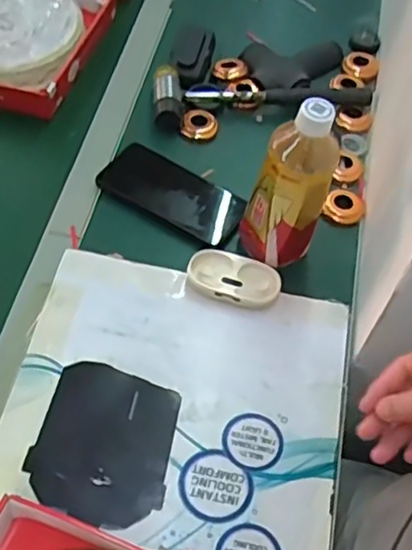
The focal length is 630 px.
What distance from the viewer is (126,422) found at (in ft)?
1.792

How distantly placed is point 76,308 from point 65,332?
1.11 inches

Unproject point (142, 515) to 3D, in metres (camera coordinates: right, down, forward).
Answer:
(-0.053, 0.198, 0.499)

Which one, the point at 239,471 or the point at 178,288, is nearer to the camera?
the point at 239,471

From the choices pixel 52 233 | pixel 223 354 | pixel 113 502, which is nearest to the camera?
pixel 113 502

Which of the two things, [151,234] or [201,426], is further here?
[151,234]

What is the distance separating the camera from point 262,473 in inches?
20.80

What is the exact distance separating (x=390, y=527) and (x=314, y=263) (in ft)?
0.937

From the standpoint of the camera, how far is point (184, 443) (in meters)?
0.537

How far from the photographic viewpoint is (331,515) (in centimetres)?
51.5

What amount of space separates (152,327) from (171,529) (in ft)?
0.624

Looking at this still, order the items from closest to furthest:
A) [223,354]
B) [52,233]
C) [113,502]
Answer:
[113,502] → [223,354] → [52,233]

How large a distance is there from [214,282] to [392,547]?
28.4 centimetres

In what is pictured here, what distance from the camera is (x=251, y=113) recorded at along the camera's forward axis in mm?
774

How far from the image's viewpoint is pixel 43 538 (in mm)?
474

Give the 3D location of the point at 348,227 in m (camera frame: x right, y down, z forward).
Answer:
(0.152, -0.050, 0.688)

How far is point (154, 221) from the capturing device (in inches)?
26.08

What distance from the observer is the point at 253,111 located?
773mm

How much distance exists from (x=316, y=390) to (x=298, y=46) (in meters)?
0.471

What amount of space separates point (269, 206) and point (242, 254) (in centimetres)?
7.5

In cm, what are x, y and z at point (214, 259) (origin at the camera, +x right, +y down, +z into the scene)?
(0.8, -1.5, 62.8)

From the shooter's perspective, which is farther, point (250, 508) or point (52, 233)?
point (52, 233)

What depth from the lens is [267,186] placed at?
0.577 meters
